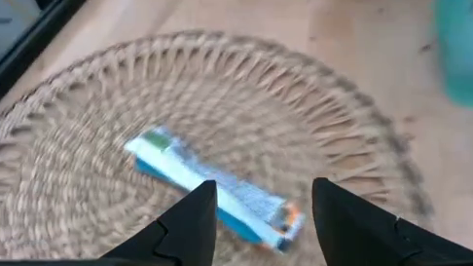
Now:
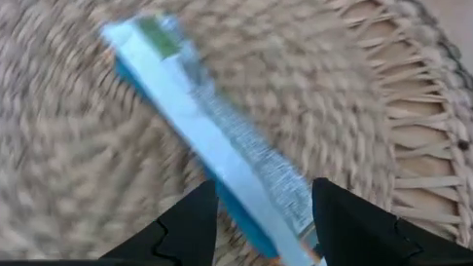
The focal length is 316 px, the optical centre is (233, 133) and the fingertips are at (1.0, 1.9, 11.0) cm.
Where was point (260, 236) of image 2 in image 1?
[245, 231]
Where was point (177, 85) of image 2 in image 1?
[174, 162]
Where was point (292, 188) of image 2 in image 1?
[258, 198]
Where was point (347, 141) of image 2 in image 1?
[294, 164]
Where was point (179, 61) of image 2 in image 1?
[172, 149]
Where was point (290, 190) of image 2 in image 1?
[257, 199]
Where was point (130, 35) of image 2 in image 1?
[141, 144]
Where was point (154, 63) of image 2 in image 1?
[158, 155]
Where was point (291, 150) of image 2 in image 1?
[259, 181]
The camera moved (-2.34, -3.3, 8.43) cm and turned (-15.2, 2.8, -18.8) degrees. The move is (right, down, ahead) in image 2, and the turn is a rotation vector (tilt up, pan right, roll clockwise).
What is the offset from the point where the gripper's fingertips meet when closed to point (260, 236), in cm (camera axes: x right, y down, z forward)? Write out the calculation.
Same point in image 1: (245, 231)
Lens distortion: small
With the camera's turn undone = (245, 231) rotated by (15.2, -2.8, 18.8) degrees = (212, 142)
Parallax in y = 142 - 236 = -94 px
Pixels from centre = 142 - 133 = 9 px
Depth = (focal length * move down - pixels from centre * move ahead) / parallax = (316 * (-3.3) - 9 * 8.43) / (-94) = (-1042.8 - 75.87) / (-94) = -1118.67 / (-94) = 11.9 cm
Right of the camera = (x - centre x) * depth / focal length = (260 - 233) * 11.9 / 316 = 1.0 cm
Down from the camera = (y - centre y) * depth / focal length = (236 - 133) * 11.9 / 316 = 3.9 cm
Offset = (right, down, depth) - fingertips = (1.0, 3.9, 11.9) - (1.0, 1.9, 11.0) = (0.0, 2.0, 0.9) cm
Would the fingertips close on that exact spot? no
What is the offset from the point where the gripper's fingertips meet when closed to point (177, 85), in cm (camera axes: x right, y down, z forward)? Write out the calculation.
Same point in image 1: (174, 162)
Lens distortion: small
With the camera's turn undone = (174, 162) rotated by (15.2, -2.8, 18.8) degrees = (164, 55)
Parallax in y = 55 - 85 = -30 px
Pixels from centre = 55 - 133 = -78 px
Depth = (focal length * move down - pixels from centre * move ahead) / parallax = (316 * (-3.3) - (-78) * 8.43) / (-30) = (-1042.8 - (-657.54)) / (-30) = -385.26 / (-30) = 12.8 cm
Right of the camera = (x - centre x) * depth / focal length = (177 - 233) * 12.8 / 316 = -2.3 cm
Down from the camera = (y - centre y) * depth / focal length = (85 - 133) * 12.8 / 316 = -1.9 cm
Offset = (right, down, depth) - fingertips = (-2.3, -1.9, 12.8) - (1.0, 1.9, 11.0) = (-3.3, -3.8, 1.8) cm
Would the fingertips close on that exact spot? no
